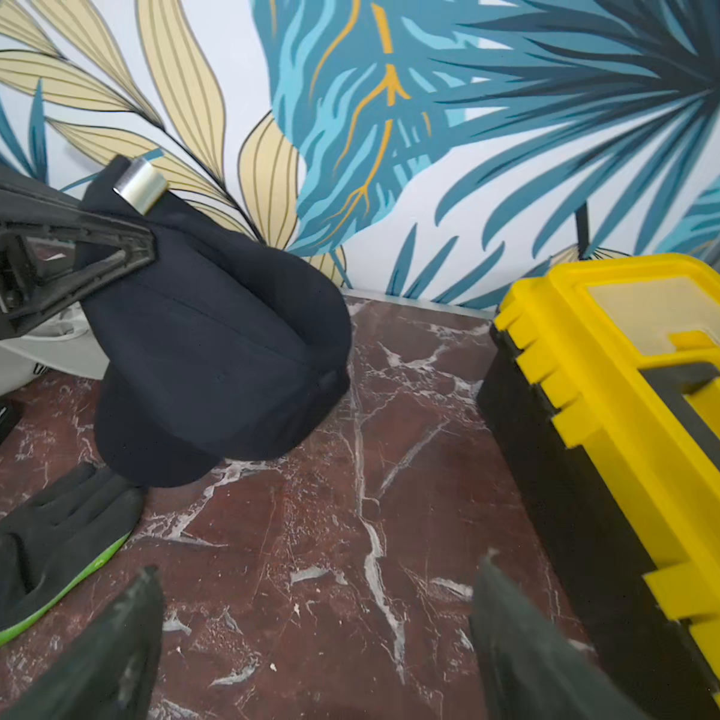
Euclidean distance to the gripper's fingertips: which is larger, that of the metal buckle or that of the yellow toolbox at (x=684, y=436)? Name the object. yellow toolbox
In the wrist camera image, does the glove need to be moved right or left to be at the yellow toolbox at (x=684, y=436)? right
with the yellow toolbox at (x=684, y=436) as reference, is the glove up or down in the image down
If the gripper moves 10 centimeters straight forward, do its fingertips undershoot the position level with the glove? yes
